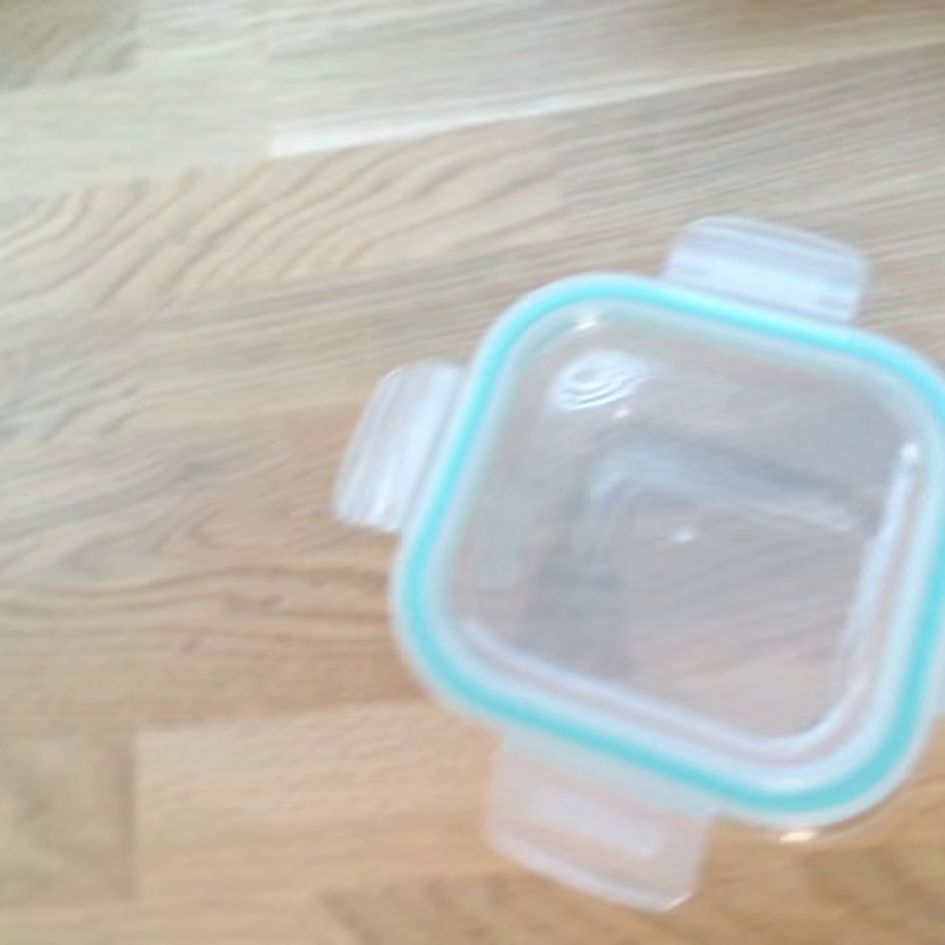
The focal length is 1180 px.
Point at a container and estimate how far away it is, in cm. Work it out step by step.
Pixel: (709, 566)
Endpoints: (597, 273), (852, 817)
Size in the image = √((852 - 597)² + (817 - 273)²) = 601 px
Physical size ≈ 17.8 cm
Depth = focal length · physical size / size in the image = 1180 · 17.8 / 601 = 34.9 cm
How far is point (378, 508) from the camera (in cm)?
36.2
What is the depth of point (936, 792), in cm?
31.5
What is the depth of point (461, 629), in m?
0.34
